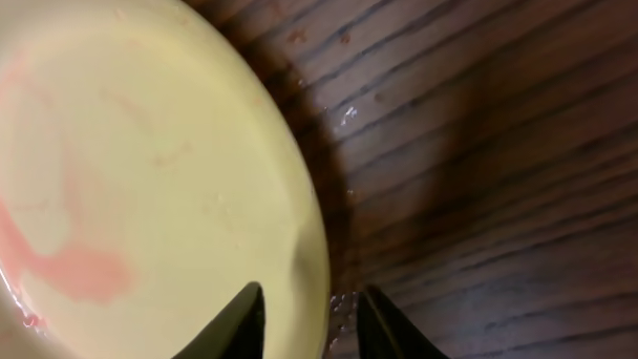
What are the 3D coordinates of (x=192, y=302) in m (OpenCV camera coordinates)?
(-0.042, 0.041, 0.113)

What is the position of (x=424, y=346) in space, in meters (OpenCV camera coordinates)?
(0.019, 0.030, 0.061)

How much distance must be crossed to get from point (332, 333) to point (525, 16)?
0.11 m

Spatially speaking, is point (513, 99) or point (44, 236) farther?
point (44, 236)

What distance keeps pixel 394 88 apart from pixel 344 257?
0.06 metres

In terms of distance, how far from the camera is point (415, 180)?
0.10 meters

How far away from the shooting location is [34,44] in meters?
0.10

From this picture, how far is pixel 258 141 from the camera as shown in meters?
0.09

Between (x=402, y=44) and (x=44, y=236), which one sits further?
(x=44, y=236)

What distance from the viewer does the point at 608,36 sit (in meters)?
0.08

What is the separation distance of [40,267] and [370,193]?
13.0 centimetres

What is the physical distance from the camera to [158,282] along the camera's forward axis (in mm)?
114

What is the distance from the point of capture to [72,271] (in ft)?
0.41

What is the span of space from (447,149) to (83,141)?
114 millimetres

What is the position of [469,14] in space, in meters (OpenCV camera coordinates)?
(0.039, -0.043, 0.088)

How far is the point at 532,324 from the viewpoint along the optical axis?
10.2 cm

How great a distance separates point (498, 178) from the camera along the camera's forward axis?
9.5cm

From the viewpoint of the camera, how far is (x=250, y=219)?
0.10m

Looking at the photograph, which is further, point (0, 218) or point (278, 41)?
point (0, 218)

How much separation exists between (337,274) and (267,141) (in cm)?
5.3

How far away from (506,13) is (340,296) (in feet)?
0.32
